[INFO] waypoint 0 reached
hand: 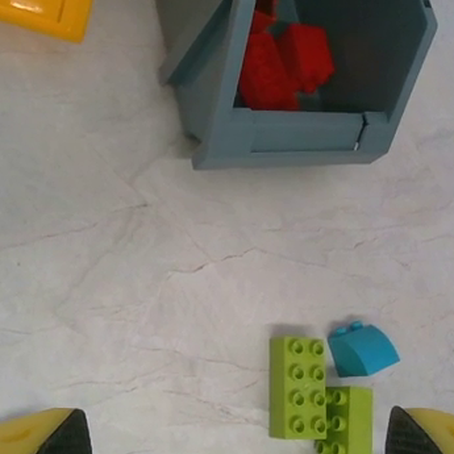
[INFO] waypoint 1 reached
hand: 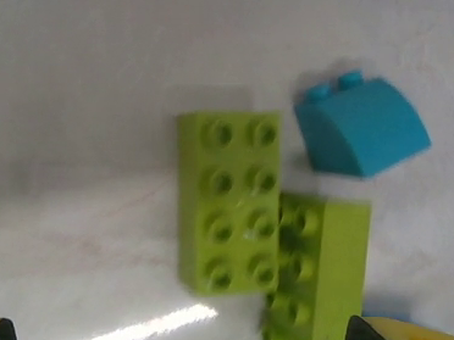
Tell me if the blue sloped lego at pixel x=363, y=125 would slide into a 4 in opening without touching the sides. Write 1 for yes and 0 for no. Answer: 1
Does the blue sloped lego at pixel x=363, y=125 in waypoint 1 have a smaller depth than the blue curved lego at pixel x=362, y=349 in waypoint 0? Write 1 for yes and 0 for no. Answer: 1
